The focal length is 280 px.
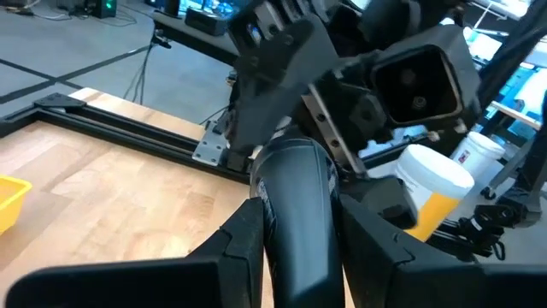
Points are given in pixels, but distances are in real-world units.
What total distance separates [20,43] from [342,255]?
11.918ft

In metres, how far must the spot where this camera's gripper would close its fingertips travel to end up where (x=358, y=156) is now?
0.098

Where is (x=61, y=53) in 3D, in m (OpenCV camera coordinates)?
(-2.102, -1.014, 2.692)

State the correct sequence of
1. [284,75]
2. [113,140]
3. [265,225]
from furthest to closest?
[113,140] → [284,75] → [265,225]

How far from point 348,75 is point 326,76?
0.046 ft

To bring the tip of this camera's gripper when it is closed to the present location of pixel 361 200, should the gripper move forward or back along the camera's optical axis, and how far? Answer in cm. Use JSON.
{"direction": "forward", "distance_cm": 5.1}

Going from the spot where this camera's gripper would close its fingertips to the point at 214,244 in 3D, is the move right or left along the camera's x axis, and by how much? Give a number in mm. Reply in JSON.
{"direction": "left", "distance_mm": 25}

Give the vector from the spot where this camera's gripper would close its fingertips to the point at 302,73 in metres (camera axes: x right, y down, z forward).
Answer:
(0.003, -0.060, 0.028)

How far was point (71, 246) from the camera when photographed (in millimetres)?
330

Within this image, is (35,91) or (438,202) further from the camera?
(35,91)

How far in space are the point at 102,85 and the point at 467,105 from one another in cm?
286.9

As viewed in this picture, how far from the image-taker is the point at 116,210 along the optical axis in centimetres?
39.6

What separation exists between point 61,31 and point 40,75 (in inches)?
51.44

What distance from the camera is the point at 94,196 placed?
0.402 m

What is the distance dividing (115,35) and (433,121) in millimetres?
4526

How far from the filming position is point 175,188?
1.563 ft

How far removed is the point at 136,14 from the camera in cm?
495.5

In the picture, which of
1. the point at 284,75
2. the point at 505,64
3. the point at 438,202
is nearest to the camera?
the point at 284,75

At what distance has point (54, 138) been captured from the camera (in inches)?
18.52

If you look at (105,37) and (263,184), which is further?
(105,37)

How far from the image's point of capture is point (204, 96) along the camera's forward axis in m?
2.995

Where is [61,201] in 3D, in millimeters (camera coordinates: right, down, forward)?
(-294, 62, 376)

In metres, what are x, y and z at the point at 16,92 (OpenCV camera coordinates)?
(-1.850, -0.456, 1.958)

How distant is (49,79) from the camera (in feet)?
7.370

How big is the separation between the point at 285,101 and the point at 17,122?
0.540 meters

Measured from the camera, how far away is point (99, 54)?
117.72 inches

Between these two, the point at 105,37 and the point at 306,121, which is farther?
the point at 105,37
